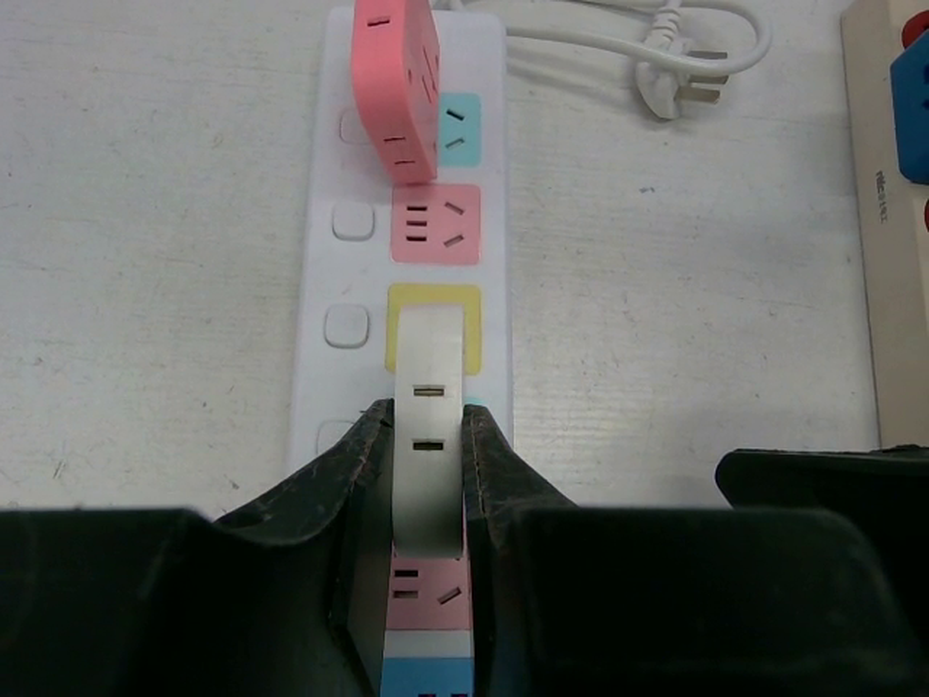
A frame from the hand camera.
Query: If the photo were cut vertically halfway between the white plastic power strip at (350, 269) and the beige power strip at (891, 204), would the beige power strip at (891, 204) be on the left or right piece? Answer in JSON.
Result: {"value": "right"}
Query: Is it correct to say that the pink rectangular plug block at (395, 39) sits farther from the camera than the beige power strip at (891, 204)? Answer in JSON.
Result: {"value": "no"}
Query: Right or left: which direction should I push the beige power strip at (891, 204) to close its gap with the photo's centre line? Answer in JSON.
Result: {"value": "left"}
Query: If the camera moved only as far as the beige power strip at (891, 204) is away, would it still fall short of the pink rectangular plug block at (395, 39)? Answer in JSON.
Result: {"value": "no"}
Query: With a gradient filter shading the lower part of the frame, which of the pink rectangular plug block at (395, 39) or the beige power strip at (891, 204) receives heavier shading? Answer in JSON.
Result: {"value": "the beige power strip"}
